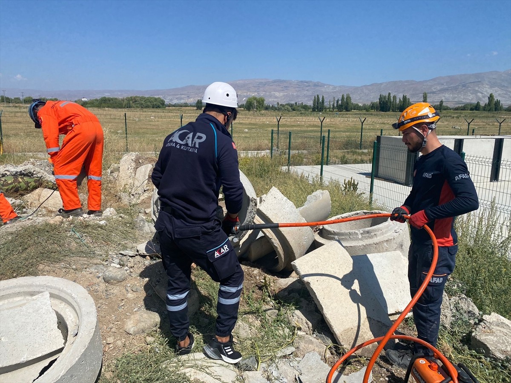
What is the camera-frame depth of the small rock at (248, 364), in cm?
307.8
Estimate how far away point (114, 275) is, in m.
3.916
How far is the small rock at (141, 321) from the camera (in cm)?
340.2
